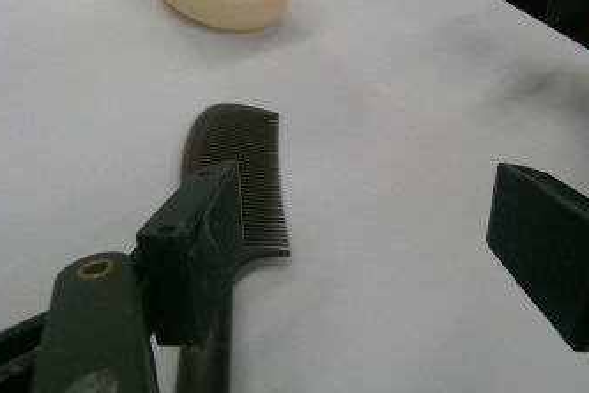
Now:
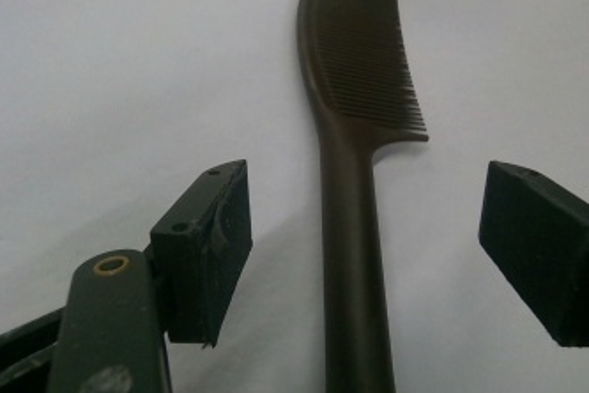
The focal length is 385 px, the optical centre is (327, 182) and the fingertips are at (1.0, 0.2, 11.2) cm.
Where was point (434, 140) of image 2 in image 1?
[298, 253]
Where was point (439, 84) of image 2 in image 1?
[308, 201]
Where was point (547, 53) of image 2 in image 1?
[409, 168]
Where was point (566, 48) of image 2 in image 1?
[426, 163]
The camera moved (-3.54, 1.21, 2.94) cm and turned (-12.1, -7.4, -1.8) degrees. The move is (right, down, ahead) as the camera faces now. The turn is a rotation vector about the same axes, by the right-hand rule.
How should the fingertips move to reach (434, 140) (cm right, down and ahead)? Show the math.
In image 1: (298, 253)
Lens distortion: small
Without the rotation = (298, 253) rotated by (12.1, 7.4, 1.8) degrees = (347, 171)
Disparity in x = 347 − 434 = -87 px
Pixels from centre = 347 − 327 = 20 px
Depth = (focal length × move right − pixels from centre × move ahead) ÷ disparity = (385 × (-3.54) − 20 × 2.94) ÷ (-87) = (-1362.9 − 58.8) ÷ (-87) = -1421.7 ÷ (-87) = 16.3 cm
Right of the camera = (x − centre x) × depth ÷ focal length = (434 − 327) × 16.3 ÷ 385 = 4.5 cm
Down from the camera = (y − centre y) × depth ÷ focal length = (140 − 182) × 16.3 ÷ 385 = -1.8 cm
From the fingertips = (right, down, depth) − fingertips = (4.5, -1.8, 16.3) − (1.0, 0.2, 11.2) = (3.5, -2.0, 5.1) cm
Would the fingertips close on that exact spot? no
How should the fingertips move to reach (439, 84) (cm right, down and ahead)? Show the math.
In image 1: (308, 201)
Lens distortion: small
Without the rotation = (308, 201) rotated by (12.1, 7.4, 1.8) degrees = (359, 119)
Disparity in x = 359 − 439 = -80 px
Pixels from centre = 359 − 327 = 32 px
Depth = (focal length × move right − pixels from centre × move ahead) ÷ disparity = (385 × (-3.54) − 32 × 2.94) ÷ (-80) = (-1362.9 − 94.08) ÷ (-80) = -1456.98 ÷ (-80) = 18.2 cm
Right of the camera = (x − centre x) × depth ÷ focal length = (439 − 327) × 18.2 ÷ 385 = 5.3 cm
Down from the camera = (y − centre y) × depth ÷ focal length = (84 − 182) × 18.2 ÷ 385 = -4.6 cm
From the fingertips = (right, down, depth) − fingertips = (5.3, -4.6, 18.2) − (1.0, 0.2, 11.2) = (4.3, -4.8, 7.0) cm
Would the fingertips close on that exact spot? no
